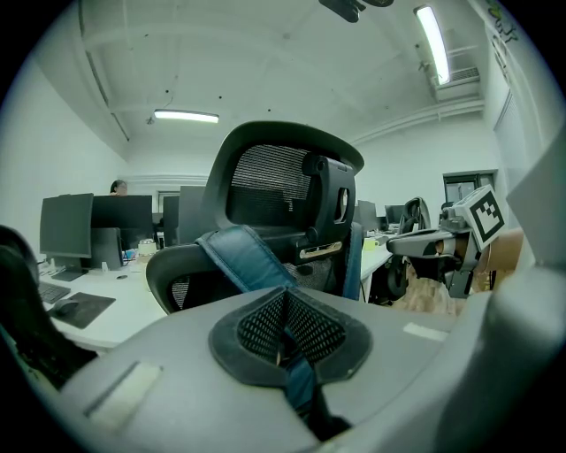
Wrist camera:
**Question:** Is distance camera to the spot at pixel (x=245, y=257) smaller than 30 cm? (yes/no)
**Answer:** yes

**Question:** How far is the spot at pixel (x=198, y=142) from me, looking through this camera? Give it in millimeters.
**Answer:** 2446

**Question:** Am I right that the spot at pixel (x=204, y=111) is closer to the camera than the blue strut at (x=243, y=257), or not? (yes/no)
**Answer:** no

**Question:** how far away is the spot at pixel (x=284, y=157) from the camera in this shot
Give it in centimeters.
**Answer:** 18.3

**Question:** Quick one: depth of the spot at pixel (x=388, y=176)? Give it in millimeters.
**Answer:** 2111

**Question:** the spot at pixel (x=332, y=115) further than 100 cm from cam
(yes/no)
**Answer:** yes

